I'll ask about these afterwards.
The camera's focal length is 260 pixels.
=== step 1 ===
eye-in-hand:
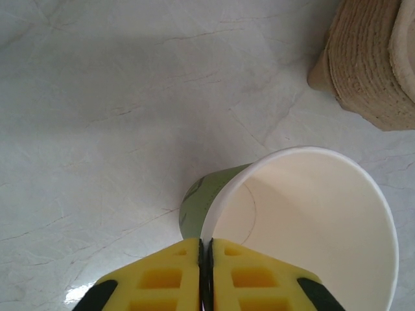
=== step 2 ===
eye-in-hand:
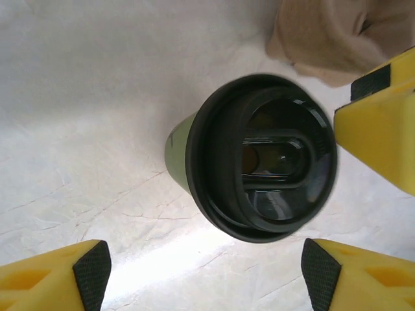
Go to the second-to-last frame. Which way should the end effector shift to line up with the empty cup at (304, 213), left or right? right
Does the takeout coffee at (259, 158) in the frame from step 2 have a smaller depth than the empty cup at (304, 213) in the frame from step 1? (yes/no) yes
